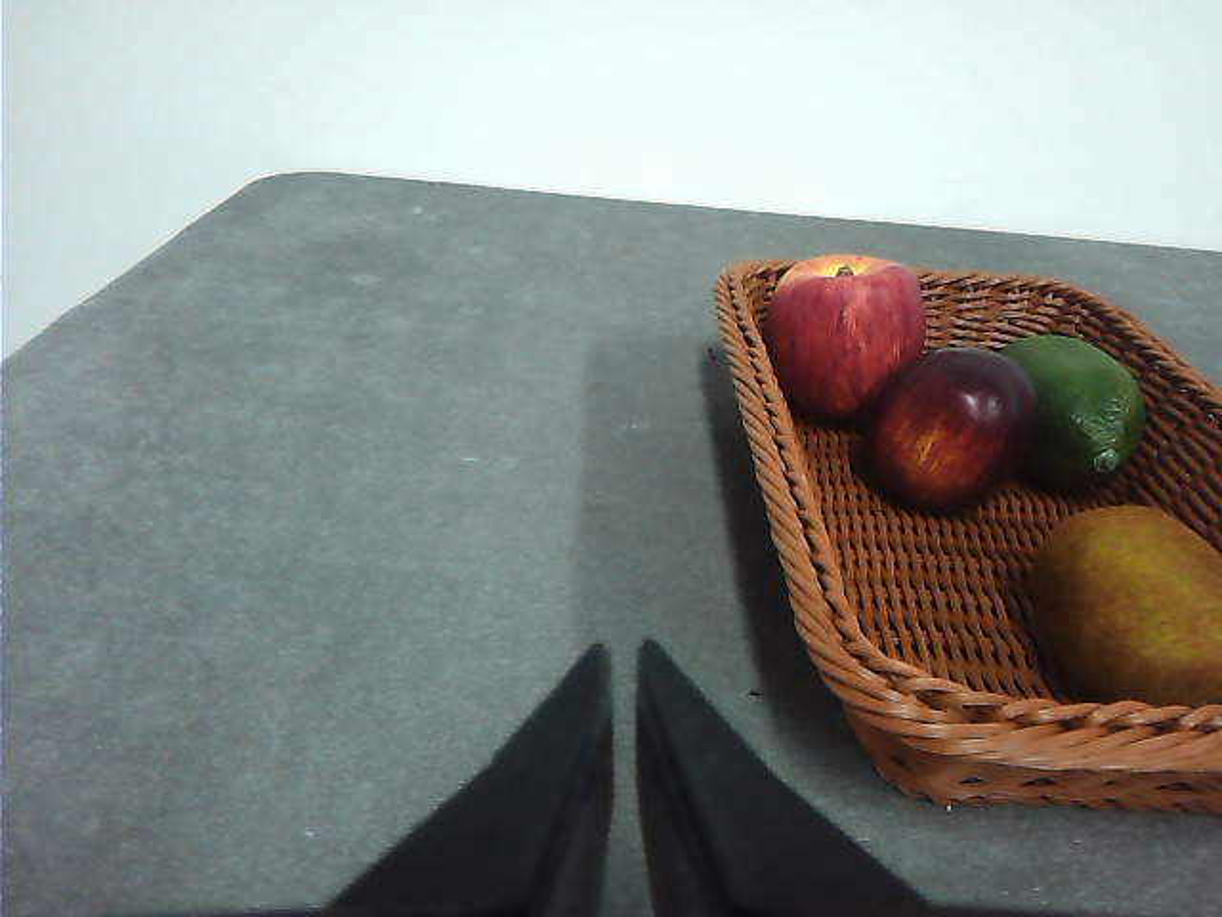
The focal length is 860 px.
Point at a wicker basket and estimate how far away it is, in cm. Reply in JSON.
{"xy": [823, 553], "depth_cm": 23.5}
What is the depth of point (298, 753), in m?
0.24
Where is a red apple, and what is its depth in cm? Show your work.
Location: (842, 331)
Edges: (827, 254), (868, 403)
Apparent span = √((868 - 827)² + (403 - 254)²) = 155 px
True span ≈ 7.1 cm
Depth = focal length × true span / apparent span = 860 × 7.1 / 155 = 39.4 cm
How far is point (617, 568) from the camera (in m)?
0.32
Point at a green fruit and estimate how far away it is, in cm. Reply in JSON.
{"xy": [1077, 402], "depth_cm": 34.0}
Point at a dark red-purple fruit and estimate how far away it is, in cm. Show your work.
Location: (949, 426)
Edges: (905, 500), (998, 354)
Apparent span = √((998 - 905)² + (500 - 354)²) = 173 px
True span ≈ 6.6 cm
Depth = focal length × true span / apparent span = 860 × 6.6 / 173 = 32.8 cm
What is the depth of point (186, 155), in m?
0.67
